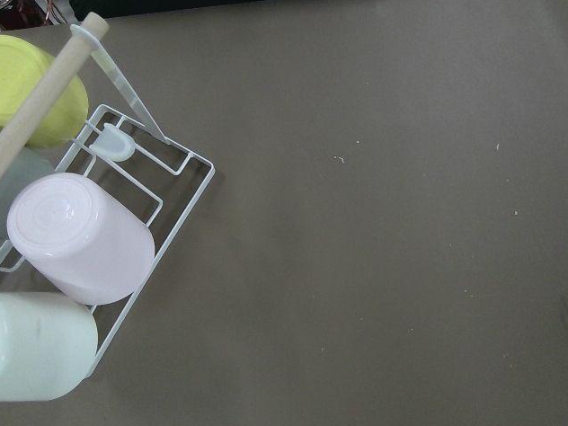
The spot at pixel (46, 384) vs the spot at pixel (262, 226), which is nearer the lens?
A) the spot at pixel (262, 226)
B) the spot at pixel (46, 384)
B
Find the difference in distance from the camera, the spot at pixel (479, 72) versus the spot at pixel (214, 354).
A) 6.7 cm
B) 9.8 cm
A
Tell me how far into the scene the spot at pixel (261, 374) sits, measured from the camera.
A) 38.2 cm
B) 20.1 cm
A
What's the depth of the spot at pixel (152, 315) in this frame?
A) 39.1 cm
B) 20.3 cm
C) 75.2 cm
A
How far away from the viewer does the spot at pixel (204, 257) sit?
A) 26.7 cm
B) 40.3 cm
B
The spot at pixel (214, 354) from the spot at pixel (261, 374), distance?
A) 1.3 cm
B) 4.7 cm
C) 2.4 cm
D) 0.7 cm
B
